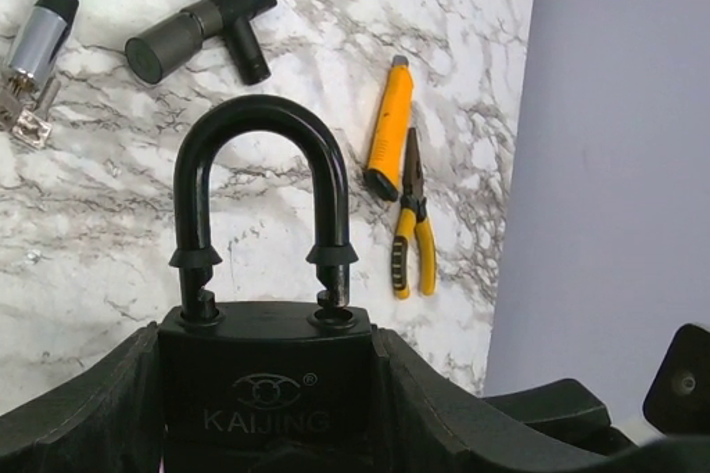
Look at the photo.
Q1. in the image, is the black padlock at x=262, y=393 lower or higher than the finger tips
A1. lower

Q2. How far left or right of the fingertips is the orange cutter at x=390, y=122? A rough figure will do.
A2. 92 millimetres right

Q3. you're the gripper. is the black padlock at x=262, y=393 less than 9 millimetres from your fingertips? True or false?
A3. false

